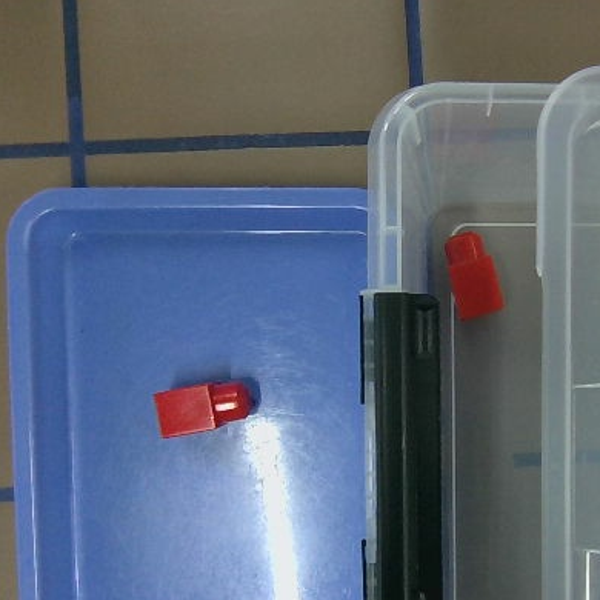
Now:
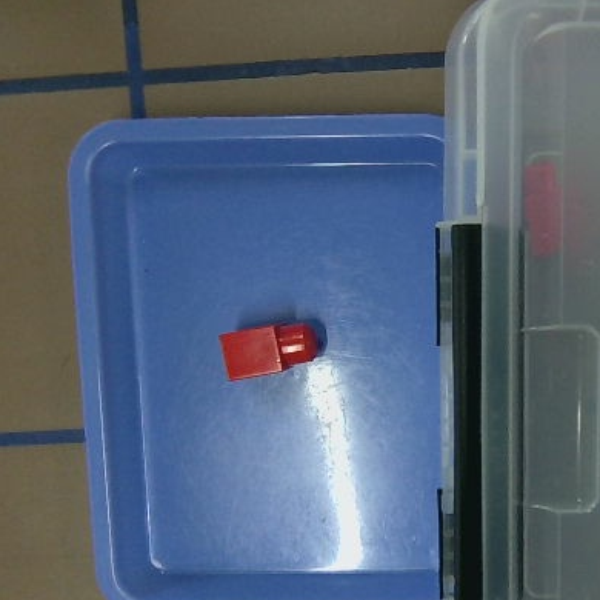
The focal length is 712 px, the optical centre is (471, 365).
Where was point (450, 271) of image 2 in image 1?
[372, 335]
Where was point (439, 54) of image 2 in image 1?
[366, 136]
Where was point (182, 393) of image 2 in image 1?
[115, 451]
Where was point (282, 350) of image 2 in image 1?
[215, 407]
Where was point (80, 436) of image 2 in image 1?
[9, 495]
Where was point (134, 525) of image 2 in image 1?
[62, 585]
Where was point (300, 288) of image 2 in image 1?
[235, 348]
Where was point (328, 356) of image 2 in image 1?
[261, 413]
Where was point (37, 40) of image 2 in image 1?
out of view
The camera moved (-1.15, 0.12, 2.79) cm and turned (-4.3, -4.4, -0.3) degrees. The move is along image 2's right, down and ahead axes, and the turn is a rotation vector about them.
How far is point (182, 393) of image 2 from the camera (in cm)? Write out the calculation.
Match in image 1: (115, 451)
Lens distortion: small
Without the rotation = (115, 451) rotated by (4.3, 4.4, 0.3) degrees = (183, 393)
Shift in x = 183 - 182 = 1 px, too small to triangulate
Depth by eye ≈ 49.6 cm
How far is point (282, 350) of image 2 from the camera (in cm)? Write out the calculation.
Match in image 1: (215, 407)
Lens distortion: small
Without the rotation = (215, 407) rotated by (4.3, 4.4, 0.3) degrees = (275, 352)
Shift in x = 275 - 282 = -7 px, too small to triangulate
Depth by eye ≈ 46.7 cm
